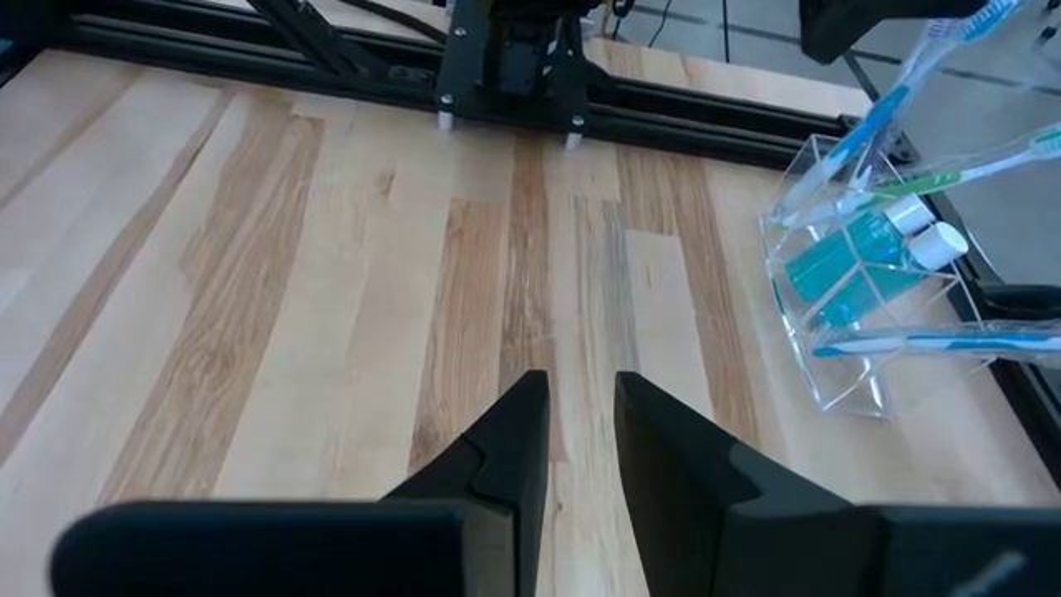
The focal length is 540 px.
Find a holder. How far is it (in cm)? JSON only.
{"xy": [874, 383], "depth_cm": 36.1}
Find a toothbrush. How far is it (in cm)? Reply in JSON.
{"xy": [949, 35], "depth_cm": 34.4}
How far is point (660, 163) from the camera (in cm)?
46.6
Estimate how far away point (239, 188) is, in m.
0.363
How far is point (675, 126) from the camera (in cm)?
47.7
